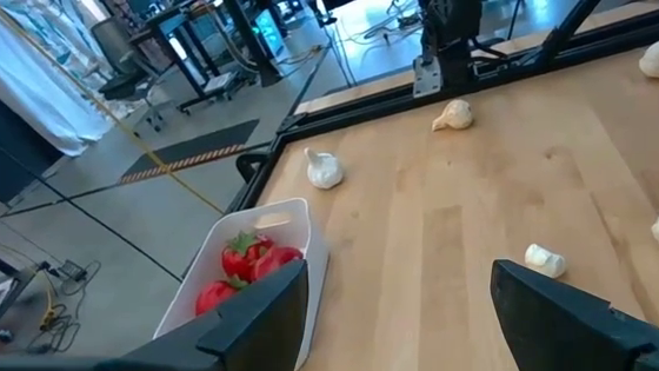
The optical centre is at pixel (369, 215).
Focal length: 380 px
Operator: Tell me the coordinates of the whitish garlic bulb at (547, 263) in the camera's frame of reference, where the axes are x right, y down, z forward, in millimetres.
Robot: (161, 43, 342)
